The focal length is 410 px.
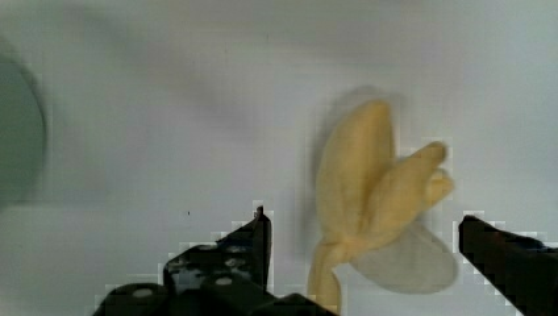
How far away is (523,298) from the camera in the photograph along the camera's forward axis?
128 millimetres

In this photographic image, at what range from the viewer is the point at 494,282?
0.477ft

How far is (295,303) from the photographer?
0.277 feet

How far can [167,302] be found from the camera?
0.09m

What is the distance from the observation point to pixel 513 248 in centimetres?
13.4

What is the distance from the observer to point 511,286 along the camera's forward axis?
13.5 cm

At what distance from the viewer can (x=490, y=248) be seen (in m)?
0.15

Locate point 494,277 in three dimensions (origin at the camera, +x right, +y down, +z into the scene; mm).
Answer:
(74, 45, 145)

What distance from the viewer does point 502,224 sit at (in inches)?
8.87

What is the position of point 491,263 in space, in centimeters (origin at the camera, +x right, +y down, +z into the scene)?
(7.4, 4.0, 14.7)
